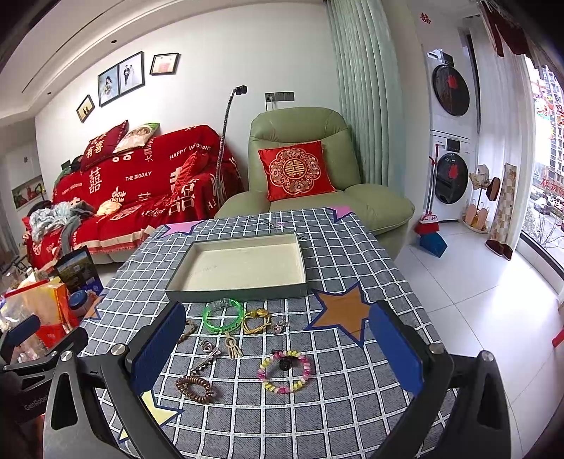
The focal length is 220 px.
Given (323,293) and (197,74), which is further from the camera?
(197,74)

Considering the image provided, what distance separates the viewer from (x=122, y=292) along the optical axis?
0.447m

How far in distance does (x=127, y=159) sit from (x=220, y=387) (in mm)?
2107

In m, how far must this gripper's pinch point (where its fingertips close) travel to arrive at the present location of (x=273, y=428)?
0.208

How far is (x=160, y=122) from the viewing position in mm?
1674

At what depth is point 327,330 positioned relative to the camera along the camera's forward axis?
331 mm

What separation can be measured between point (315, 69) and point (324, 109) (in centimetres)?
59.5

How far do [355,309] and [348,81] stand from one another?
1.717m

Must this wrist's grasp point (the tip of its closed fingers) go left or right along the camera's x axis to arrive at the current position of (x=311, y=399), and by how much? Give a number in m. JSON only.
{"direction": "right", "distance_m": 0.045}

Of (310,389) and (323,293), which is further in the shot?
(323,293)

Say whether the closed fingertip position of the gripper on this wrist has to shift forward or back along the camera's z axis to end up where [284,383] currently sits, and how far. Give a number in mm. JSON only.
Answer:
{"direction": "forward", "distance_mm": 126}

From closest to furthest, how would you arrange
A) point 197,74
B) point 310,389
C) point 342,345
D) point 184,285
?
point 310,389 → point 342,345 → point 184,285 → point 197,74

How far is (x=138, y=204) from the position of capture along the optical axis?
150.8 centimetres

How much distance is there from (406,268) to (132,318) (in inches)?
59.30

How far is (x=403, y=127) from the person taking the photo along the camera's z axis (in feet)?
3.146

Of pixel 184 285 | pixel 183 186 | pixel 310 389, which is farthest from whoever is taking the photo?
pixel 183 186

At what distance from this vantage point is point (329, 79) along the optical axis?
5.076ft

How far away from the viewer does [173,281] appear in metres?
0.442

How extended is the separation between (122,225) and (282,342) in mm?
1422

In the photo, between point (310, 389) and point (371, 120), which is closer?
point (310, 389)

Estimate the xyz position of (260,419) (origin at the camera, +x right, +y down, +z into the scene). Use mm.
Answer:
(-20, 229, 208)

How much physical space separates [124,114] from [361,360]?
265.0 centimetres

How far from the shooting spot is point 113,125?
162.0 centimetres

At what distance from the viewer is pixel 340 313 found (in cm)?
35.9

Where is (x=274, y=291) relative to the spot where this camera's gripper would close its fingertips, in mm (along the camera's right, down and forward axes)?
(-5, 57, 267)

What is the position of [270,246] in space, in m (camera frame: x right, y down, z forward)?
(-0.015, 0.014, 0.580)

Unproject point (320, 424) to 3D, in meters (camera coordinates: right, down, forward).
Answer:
(0.055, 0.229, 0.195)
